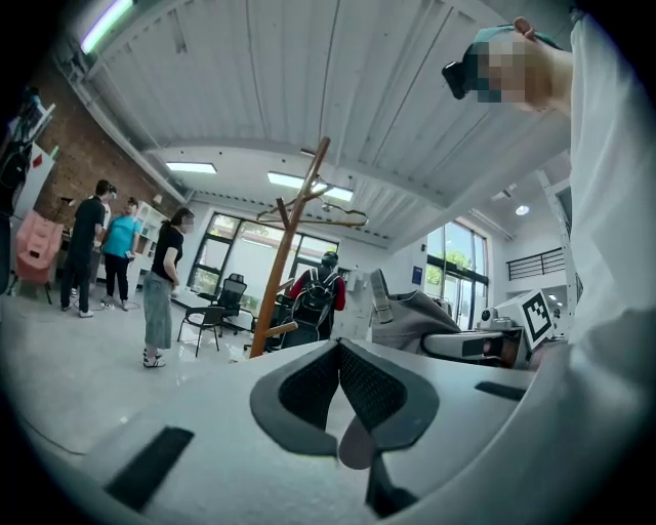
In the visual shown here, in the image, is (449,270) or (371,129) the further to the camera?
(449,270)

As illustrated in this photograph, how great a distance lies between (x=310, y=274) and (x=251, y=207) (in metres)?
2.963

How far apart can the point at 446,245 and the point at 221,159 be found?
6504mm

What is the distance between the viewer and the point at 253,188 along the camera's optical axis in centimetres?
290.9

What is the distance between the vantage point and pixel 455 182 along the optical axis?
65.67 inches

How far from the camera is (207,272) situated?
3.295 m

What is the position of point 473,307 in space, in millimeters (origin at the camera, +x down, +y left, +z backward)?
(1614, -5152, -4366)

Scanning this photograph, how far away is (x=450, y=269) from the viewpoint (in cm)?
443.9

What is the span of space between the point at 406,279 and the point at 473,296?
3.400m

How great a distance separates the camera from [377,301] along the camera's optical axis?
0.783 feet

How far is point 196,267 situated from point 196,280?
34.3 cm

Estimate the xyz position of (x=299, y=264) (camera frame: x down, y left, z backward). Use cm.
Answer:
(2.9, 75.2, -364.2)

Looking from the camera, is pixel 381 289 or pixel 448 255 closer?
pixel 381 289

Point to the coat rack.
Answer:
(283, 254)

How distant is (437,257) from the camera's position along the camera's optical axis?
171.10 inches

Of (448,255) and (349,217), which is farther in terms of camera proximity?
(448,255)

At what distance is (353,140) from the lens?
62.54 inches

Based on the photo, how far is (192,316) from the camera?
166.9cm
